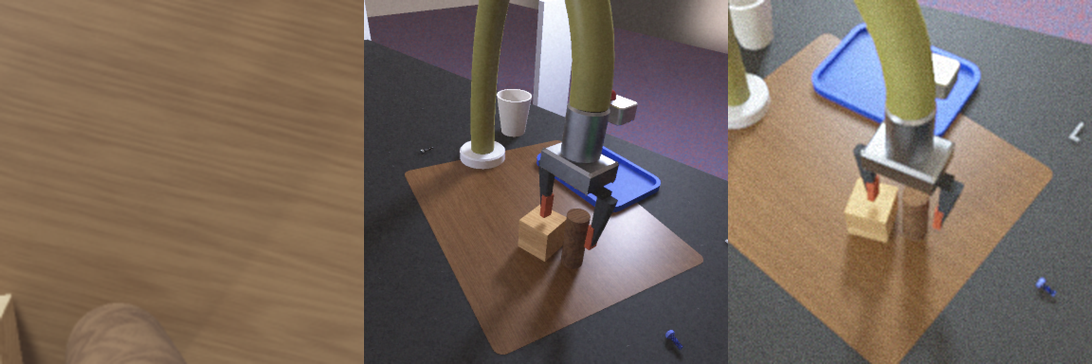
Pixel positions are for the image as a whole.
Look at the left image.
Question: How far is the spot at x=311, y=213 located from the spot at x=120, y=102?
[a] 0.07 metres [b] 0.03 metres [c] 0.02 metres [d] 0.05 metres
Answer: [a]

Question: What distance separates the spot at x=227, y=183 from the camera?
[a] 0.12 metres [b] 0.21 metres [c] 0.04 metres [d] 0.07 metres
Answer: [b]

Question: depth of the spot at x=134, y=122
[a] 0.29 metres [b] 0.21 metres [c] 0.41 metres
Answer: [b]

